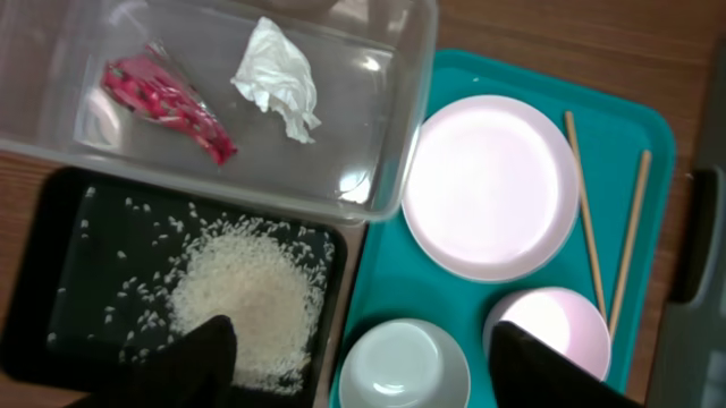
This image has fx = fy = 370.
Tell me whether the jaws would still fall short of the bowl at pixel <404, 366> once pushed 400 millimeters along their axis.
no
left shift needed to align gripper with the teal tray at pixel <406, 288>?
no
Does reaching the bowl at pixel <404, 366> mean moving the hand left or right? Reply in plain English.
From the hand's current position, the bowl at pixel <404, 366> is to the right.
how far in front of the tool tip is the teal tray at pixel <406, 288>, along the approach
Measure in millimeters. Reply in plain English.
The approach-axis offset between the TCP and the teal tray at pixel <406, 288> is 231 millimeters.
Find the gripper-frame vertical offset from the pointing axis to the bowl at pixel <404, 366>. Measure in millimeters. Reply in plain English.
The up/down offset of the bowl at pixel <404, 366> from the tool axis, in the tool frame, is 238 millimeters down.
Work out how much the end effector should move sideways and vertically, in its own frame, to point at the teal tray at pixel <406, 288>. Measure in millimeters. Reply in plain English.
The in-plane displacement from the gripper axis to the teal tray at pixel <406, 288> amounts to 44 millimeters right and 171 millimeters down.
